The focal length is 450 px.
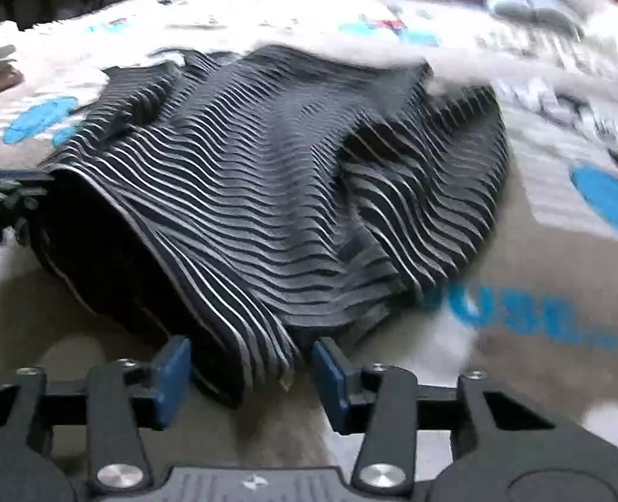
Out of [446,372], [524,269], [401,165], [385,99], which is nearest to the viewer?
[446,372]

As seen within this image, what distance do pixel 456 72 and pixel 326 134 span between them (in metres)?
0.296

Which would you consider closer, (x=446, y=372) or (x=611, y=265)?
(x=446, y=372)

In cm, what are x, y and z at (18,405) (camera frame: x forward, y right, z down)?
(6.8, -5.4, 3.0)

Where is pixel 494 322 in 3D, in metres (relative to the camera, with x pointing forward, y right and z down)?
(0.227, 0.101, 0.039)

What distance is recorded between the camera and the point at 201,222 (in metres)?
0.265

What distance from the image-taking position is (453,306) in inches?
9.28

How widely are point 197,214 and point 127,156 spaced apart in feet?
0.225

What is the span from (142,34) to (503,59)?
0.633 metres

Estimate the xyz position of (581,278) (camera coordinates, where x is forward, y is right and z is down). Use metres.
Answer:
(0.251, 0.178, 0.019)

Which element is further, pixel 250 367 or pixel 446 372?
pixel 446 372

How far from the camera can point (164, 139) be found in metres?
0.312

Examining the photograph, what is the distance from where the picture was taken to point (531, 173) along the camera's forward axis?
350 millimetres

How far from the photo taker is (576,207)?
313 mm

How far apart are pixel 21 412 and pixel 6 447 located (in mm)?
14

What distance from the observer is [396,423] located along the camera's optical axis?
77 mm

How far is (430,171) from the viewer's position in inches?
11.85

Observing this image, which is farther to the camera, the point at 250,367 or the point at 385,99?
the point at 385,99

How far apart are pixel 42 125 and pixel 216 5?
2.188ft

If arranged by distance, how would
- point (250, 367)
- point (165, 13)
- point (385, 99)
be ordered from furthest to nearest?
point (165, 13) > point (385, 99) > point (250, 367)

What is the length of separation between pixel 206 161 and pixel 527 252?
23.3cm

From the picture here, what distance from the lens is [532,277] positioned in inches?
9.95

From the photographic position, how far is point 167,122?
0.341 m
